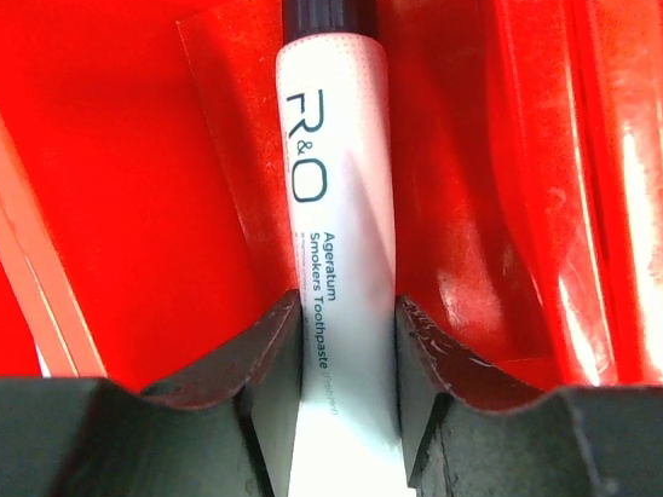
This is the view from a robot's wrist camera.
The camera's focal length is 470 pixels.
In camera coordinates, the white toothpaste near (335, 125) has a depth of 0.119 meters.
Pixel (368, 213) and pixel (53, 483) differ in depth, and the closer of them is pixel (53, 483).
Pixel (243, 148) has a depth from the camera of 0.171 meters.
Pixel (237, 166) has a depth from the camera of 0.174 meters.
